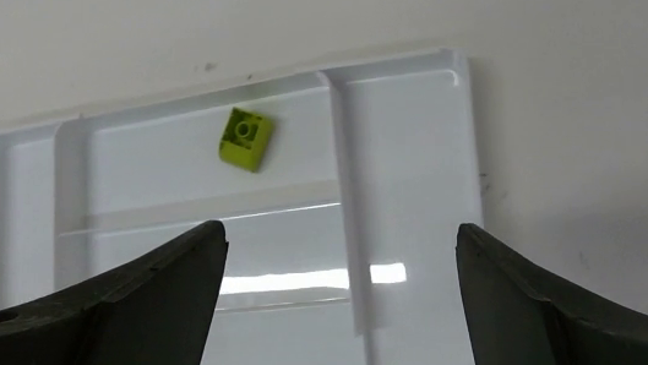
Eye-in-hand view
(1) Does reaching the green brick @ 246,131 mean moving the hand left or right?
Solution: left
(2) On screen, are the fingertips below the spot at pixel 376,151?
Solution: yes
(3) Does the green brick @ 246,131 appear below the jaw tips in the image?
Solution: no
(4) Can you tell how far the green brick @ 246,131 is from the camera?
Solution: about 41.5 cm
